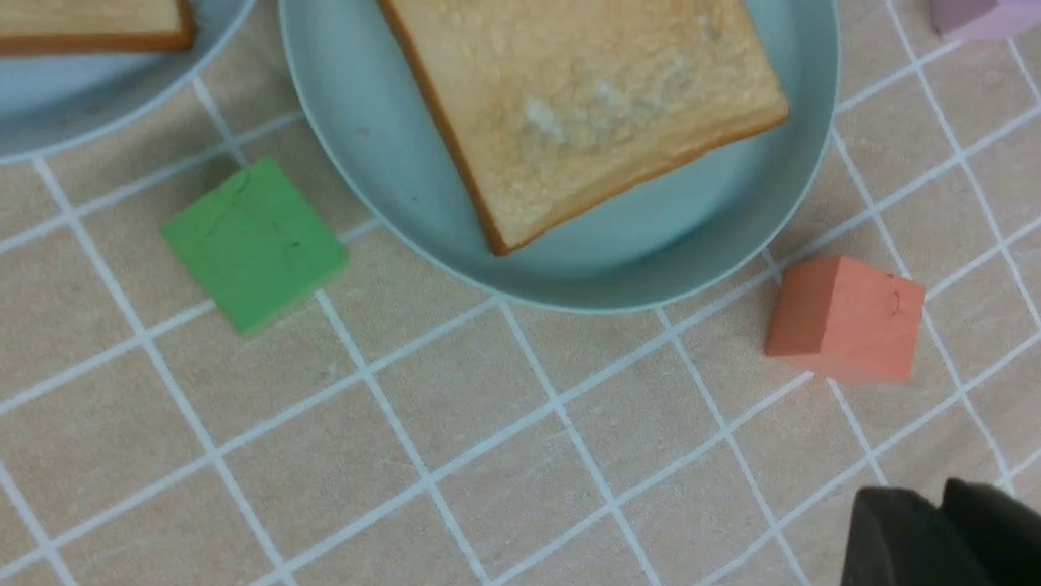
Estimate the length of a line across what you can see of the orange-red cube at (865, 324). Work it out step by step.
True span ~ 4.8 cm
Edge pixels: (778, 300), (916, 339)
Apparent span = sqrt((916 - 778)**2 + (339 - 300)**2) = 143 px
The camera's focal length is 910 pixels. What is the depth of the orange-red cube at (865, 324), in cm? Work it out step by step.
Distance = focal length * true span / apparent span = 910 * 4.8 / 143 = 30.5 cm
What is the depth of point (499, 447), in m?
0.29
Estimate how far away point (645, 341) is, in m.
0.31
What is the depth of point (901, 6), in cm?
35.7
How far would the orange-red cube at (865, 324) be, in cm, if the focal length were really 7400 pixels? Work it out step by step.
Distance = focal length * true span / apparent span = 7400 * 4.8 / 143 = 248.4 cm
